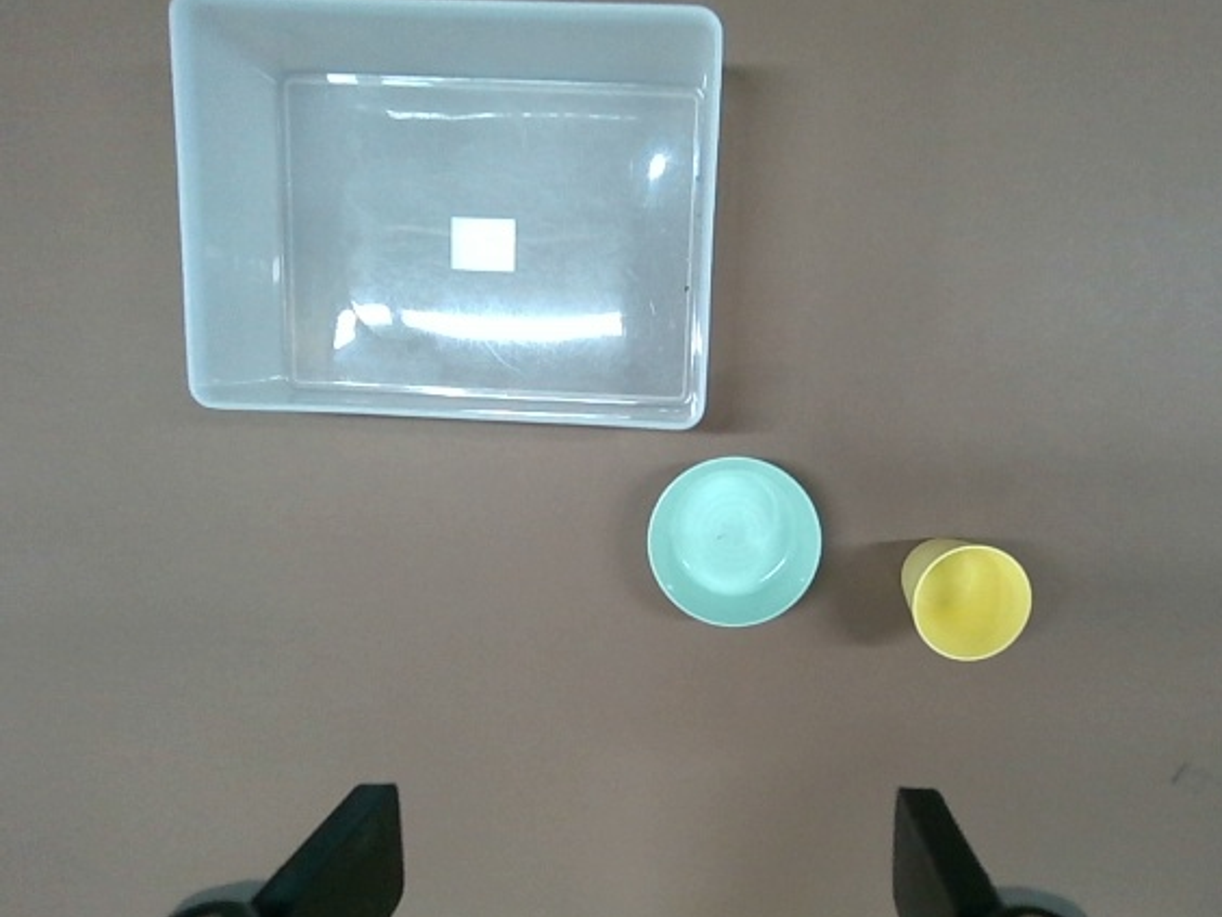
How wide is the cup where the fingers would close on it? 8.6 centimetres
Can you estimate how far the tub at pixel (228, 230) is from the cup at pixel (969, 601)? 56.5 centimetres
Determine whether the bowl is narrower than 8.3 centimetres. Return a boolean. false
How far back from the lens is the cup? 60.2 centimetres
